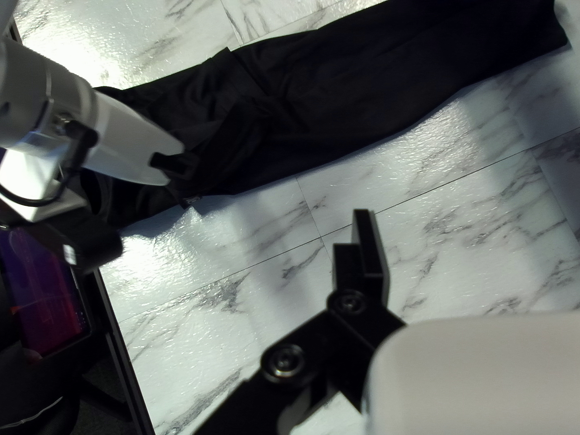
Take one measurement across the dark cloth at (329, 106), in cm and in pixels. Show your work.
Real span ~ 18.7 cm
Edges: (307, 31), (345, 155)
Span in pixels = sqrt((345 - 307)**2 + (155 - 31)**2) = 130 px
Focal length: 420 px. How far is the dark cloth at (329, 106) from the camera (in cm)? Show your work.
Distance = focal length * real span / span in pixels = 420 * 18.7 / 130 = 60.4 cm
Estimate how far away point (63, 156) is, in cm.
33.6
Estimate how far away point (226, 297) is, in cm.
58.1
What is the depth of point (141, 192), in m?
0.576
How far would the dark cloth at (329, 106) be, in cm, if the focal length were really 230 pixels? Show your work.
Distance = focal length * real span / span in pixels = 230 * 18.7 / 130 = 33.1 cm
